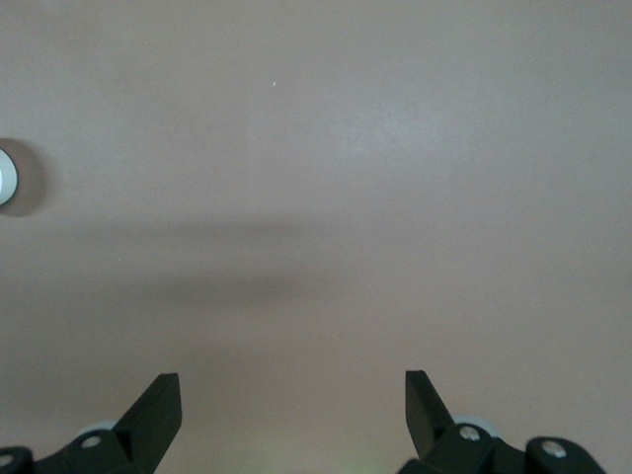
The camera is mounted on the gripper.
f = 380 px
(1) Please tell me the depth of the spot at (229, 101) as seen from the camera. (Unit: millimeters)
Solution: About 573 mm
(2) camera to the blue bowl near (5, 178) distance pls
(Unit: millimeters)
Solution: About 582 mm
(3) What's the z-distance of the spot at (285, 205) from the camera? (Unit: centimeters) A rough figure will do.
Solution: About 60 cm
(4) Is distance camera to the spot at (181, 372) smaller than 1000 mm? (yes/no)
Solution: Yes
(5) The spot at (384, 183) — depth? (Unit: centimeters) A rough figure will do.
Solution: About 59 cm
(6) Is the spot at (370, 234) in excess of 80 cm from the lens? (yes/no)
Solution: No
